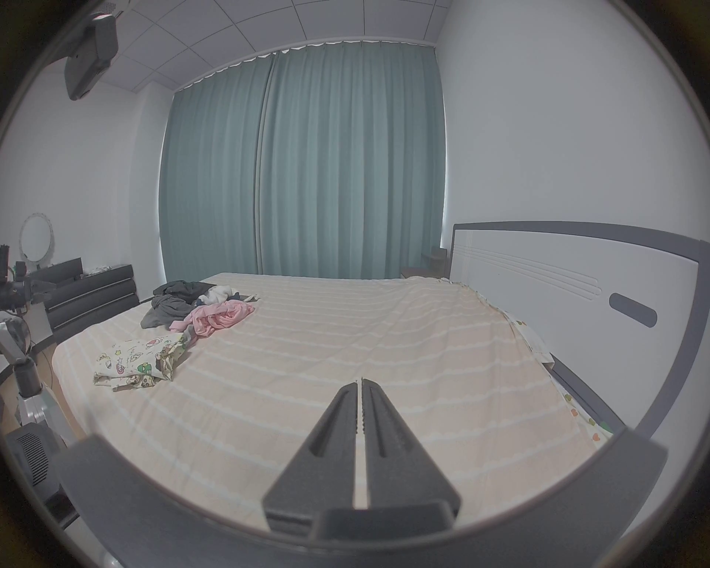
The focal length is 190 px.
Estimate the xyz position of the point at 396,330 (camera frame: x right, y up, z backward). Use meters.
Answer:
(0.147, -0.164, -0.661)

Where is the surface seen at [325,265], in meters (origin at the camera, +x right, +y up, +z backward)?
(-0.274, 0.175, -1.760)

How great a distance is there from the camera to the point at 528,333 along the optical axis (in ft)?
1.535

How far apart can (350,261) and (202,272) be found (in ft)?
5.760

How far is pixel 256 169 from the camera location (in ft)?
5.053

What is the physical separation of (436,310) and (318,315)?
19.29 inches

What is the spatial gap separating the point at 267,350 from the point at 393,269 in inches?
57.36

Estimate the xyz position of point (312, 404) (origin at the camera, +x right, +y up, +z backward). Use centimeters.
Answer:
(-9.3, -26.4, -37.5)

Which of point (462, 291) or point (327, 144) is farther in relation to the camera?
point (327, 144)

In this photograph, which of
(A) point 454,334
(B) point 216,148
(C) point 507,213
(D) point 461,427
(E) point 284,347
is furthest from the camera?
(B) point 216,148

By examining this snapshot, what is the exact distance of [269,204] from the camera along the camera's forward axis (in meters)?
1.643

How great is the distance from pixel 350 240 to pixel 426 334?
4.145 feet

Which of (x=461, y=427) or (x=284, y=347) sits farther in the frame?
(x=284, y=347)

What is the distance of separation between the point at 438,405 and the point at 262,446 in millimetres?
354

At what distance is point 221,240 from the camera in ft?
5.726

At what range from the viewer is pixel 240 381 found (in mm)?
414

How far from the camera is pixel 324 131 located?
1.432 m

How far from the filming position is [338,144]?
1447mm

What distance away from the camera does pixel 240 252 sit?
175.6 centimetres

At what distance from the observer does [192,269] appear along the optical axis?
6.134ft

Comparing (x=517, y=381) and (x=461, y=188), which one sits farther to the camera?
(x=461, y=188)

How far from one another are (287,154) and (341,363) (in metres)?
1.821

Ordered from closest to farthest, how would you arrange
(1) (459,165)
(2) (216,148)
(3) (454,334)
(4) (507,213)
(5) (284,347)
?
(3) (454,334)
(5) (284,347)
(4) (507,213)
(1) (459,165)
(2) (216,148)
